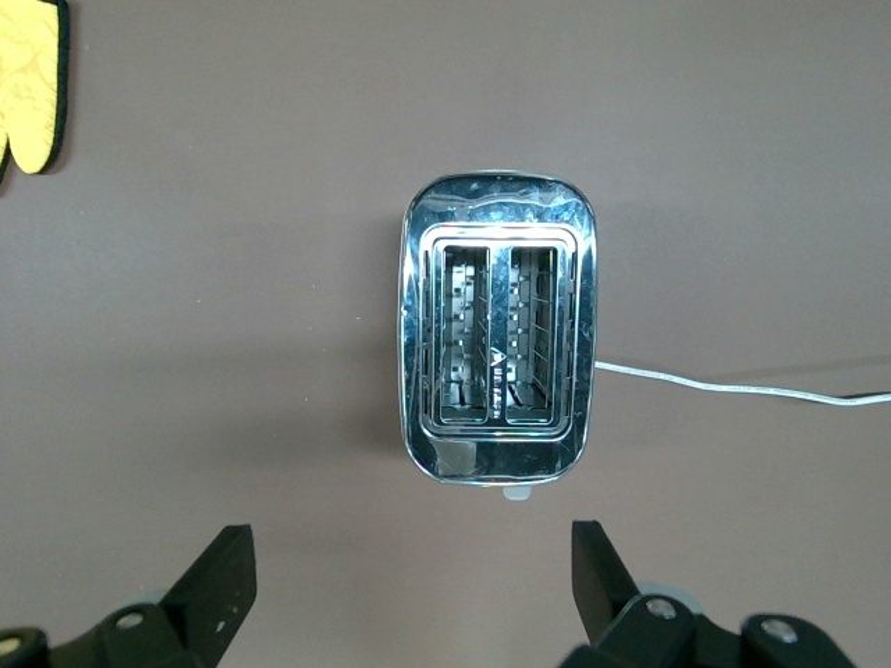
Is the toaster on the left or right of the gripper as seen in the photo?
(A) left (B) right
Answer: (B) right
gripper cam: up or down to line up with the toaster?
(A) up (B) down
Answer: (A) up
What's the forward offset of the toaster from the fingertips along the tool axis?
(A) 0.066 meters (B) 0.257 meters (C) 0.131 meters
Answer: (B) 0.257 meters
